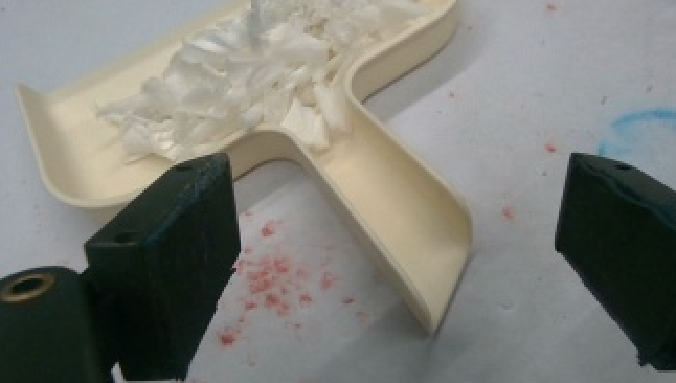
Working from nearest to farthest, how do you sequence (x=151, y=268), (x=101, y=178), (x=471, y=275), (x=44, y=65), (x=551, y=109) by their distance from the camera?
(x=151, y=268) < (x=471, y=275) < (x=551, y=109) < (x=101, y=178) < (x=44, y=65)

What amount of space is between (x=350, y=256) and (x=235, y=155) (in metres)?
0.06

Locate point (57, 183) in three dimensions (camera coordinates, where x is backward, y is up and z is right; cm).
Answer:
(-16.9, 0.3, -9.9)

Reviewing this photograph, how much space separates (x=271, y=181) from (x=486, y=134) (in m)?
0.08

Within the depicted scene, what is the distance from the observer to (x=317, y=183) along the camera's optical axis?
15.6 cm

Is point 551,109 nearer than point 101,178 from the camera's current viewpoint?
Yes

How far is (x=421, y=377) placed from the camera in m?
0.12

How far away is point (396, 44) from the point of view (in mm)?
165

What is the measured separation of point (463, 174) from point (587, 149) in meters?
0.04

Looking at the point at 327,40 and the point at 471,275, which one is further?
the point at 327,40

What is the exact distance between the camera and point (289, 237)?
0.497 feet

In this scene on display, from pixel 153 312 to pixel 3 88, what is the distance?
219 millimetres

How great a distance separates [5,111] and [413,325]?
214 mm

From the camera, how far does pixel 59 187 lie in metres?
0.17

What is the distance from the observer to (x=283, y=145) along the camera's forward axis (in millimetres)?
162

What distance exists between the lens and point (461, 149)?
0.16m

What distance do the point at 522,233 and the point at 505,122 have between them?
0.04 meters

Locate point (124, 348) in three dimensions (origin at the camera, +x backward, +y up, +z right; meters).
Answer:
(-0.076, -0.026, -0.035)

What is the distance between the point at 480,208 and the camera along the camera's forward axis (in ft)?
0.47

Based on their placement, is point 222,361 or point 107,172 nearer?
point 222,361

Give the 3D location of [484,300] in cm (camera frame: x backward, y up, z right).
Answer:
(-12.7, -3.1, 4.2)

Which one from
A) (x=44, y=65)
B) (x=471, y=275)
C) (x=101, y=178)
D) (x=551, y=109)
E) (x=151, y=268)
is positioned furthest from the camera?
(x=44, y=65)

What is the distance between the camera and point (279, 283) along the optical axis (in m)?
0.14
